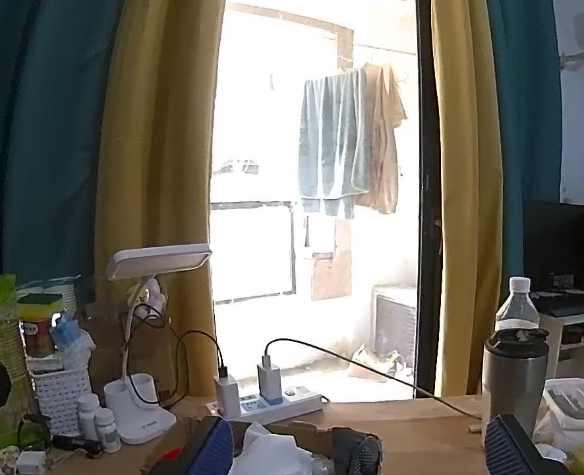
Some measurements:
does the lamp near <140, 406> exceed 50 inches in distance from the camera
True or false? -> false
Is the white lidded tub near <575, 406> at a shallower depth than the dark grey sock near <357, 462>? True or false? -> false
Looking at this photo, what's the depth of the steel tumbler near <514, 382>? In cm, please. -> Depth: 41.7 centimetres.
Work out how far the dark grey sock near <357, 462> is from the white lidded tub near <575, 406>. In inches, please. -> About 15.2 inches apart.
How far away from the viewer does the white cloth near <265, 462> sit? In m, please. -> The camera is 0.389 metres from the white cloth near <265, 462>.
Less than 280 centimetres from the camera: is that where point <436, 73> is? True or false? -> true
